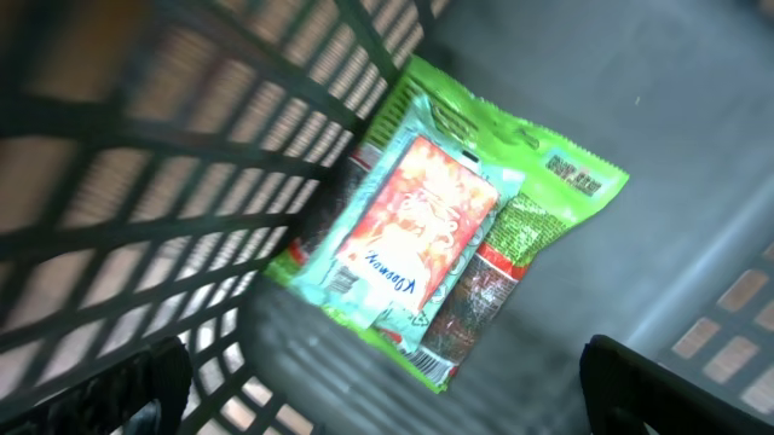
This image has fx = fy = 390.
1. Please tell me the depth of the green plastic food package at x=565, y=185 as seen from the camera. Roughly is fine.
228 millimetres
